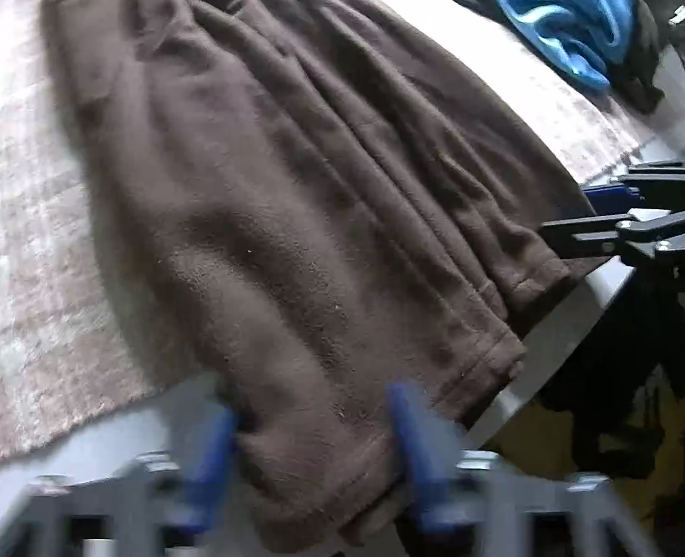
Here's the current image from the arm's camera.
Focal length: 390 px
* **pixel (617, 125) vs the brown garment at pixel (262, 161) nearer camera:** the brown garment at pixel (262, 161)
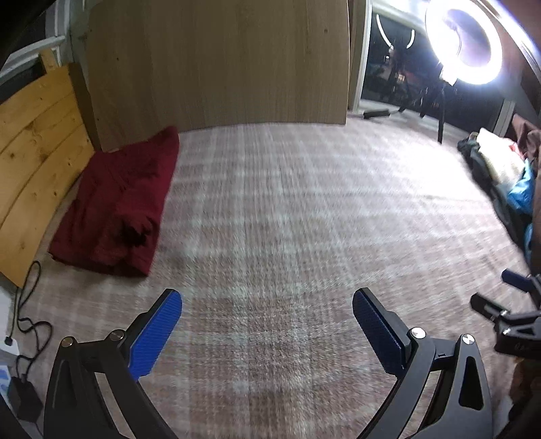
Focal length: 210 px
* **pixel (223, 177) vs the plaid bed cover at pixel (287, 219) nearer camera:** the plaid bed cover at pixel (287, 219)
